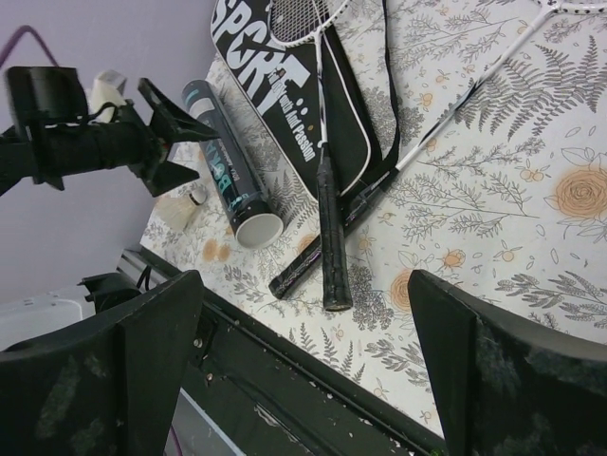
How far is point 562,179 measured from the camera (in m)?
0.31

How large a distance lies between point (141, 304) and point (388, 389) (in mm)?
314

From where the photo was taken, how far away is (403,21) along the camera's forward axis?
482mm

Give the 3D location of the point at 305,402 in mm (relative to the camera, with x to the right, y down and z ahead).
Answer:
(-2, 190, 413)

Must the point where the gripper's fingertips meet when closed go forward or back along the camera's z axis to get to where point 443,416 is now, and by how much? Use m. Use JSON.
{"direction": "back", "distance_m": 0.033}

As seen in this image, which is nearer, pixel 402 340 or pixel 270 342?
pixel 402 340

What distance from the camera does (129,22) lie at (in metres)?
0.73

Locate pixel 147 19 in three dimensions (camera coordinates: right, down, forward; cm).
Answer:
(-32.9, -43.7, 75.6)

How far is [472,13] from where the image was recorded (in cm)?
41.8

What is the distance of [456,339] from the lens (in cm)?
10.4

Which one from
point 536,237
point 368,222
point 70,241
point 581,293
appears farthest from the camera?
point 70,241

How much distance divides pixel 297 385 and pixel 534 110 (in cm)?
37.5

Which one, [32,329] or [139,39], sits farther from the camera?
[139,39]

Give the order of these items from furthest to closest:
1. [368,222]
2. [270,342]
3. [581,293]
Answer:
[270,342]
[368,222]
[581,293]

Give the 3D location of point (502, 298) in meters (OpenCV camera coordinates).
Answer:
(0.168, 0.057, 0.318)

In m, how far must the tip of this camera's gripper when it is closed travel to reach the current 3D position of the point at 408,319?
0.25

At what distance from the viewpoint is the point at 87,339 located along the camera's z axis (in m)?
0.08

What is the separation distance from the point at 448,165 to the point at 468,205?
0.167 ft

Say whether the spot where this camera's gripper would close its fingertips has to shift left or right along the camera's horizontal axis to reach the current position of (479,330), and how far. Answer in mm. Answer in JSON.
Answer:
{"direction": "right", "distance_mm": 44}

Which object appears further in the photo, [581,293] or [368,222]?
[368,222]

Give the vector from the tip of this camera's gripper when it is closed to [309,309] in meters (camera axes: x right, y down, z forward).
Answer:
(0.005, 0.073, 0.299)

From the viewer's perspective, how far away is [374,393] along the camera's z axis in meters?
0.37

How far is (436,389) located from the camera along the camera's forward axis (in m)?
0.12

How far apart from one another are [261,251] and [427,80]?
30.8 cm

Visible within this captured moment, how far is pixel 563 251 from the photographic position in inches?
11.77

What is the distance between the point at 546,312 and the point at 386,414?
0.562ft

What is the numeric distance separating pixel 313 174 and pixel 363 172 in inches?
3.14
